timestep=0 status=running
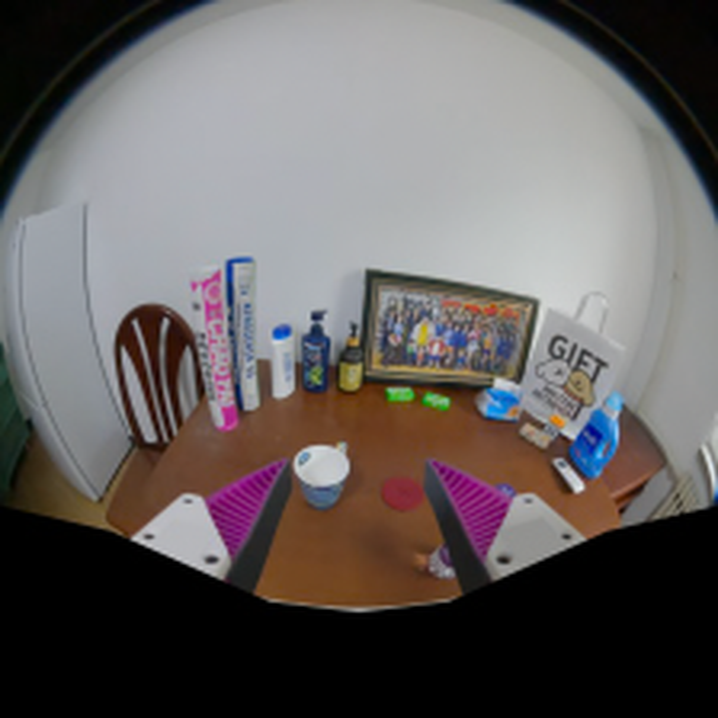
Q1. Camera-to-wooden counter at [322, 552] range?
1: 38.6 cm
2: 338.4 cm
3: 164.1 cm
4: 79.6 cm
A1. 1

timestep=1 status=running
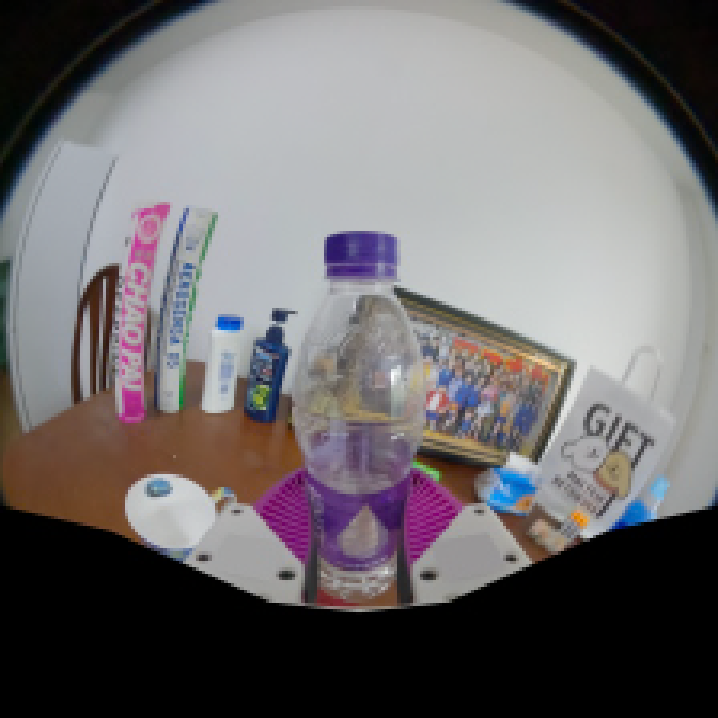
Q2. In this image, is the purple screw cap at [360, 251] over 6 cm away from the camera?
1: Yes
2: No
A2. 1

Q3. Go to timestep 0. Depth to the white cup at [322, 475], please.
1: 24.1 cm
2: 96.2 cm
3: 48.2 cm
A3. 3

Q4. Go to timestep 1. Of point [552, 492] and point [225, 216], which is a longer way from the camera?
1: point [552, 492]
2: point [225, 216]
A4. 2

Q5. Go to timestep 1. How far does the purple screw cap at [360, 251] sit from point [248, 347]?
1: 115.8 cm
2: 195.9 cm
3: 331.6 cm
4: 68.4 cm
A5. 4

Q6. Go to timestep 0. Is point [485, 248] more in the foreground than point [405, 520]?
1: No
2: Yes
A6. 1

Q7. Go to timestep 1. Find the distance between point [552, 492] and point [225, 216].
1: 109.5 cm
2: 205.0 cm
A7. 1

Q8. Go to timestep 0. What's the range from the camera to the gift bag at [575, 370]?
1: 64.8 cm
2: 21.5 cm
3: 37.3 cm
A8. 1

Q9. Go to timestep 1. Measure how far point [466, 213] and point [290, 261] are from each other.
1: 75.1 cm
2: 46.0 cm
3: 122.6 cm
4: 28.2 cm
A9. 2

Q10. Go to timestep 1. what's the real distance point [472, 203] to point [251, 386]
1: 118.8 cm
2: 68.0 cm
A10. 2

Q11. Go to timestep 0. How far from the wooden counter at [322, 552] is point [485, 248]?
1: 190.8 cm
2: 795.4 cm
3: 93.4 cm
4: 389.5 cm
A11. 3

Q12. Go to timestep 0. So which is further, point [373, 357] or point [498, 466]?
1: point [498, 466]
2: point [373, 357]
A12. 2

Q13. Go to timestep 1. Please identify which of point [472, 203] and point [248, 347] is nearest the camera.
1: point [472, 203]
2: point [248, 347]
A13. 1

